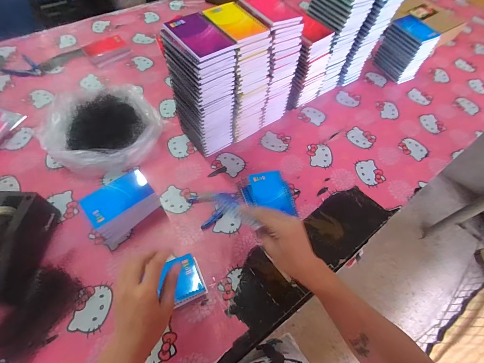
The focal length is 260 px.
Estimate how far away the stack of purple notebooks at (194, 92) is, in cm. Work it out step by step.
Endpoints: (191, 14), (221, 150)
Real span ≈ 33.0 cm
Apparent span = √((221 − 191)² + (150 − 14)²) = 139 px
Depth = focal length × real span ÷ apparent span = 260 × 33.0 ÷ 139 = 61.7 cm
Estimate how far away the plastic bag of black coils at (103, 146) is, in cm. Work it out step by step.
Endpoints: (38, 130), (162, 130)
Real span ≈ 32.0 cm
Apparent span = 162 − 38 = 124 px
Depth = focal length × real span ÷ apparent span = 260 × 32.0 ÷ 124 = 67.1 cm
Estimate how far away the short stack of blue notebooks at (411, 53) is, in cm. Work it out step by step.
Endpoints: (423, 22), (385, 76)
Real span ≈ 22.2 cm
Apparent span = √((423 − 385)² + (76 − 22)²) = 66 px
Depth = focal length × real span ÷ apparent span = 260 × 22.2 ÷ 66 = 87.5 cm
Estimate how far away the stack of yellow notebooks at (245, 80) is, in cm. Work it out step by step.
Endpoints: (226, 2), (257, 131)
Real span ≈ 33.3 cm
Apparent span = √((257 − 226)² + (131 − 2)²) = 133 px
Depth = focal length × real span ÷ apparent span = 260 × 33.3 ÷ 133 = 65.1 cm
